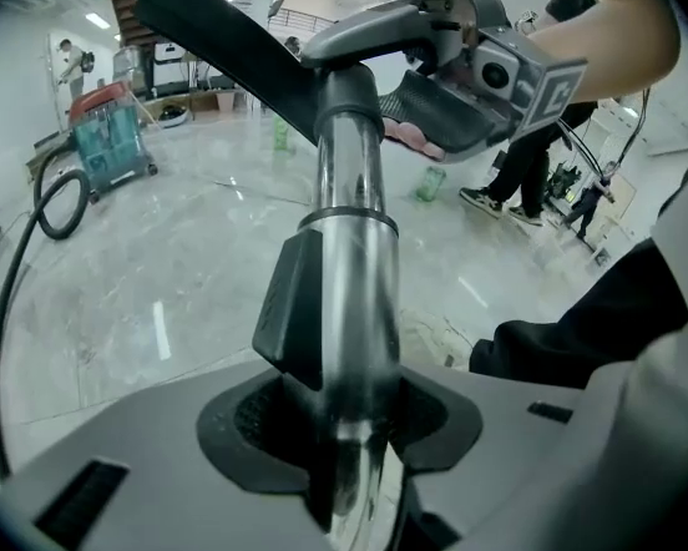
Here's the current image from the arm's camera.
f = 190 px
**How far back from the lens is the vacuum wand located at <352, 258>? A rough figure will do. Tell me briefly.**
About 0.08m.

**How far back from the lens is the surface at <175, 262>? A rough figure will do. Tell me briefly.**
About 0.34m.

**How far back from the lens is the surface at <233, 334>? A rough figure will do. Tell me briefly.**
About 0.29m.

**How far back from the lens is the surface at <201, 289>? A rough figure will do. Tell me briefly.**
About 0.32m.

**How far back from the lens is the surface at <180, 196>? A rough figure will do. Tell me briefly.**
About 0.48m.

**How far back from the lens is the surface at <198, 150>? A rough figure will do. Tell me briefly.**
About 0.75m.

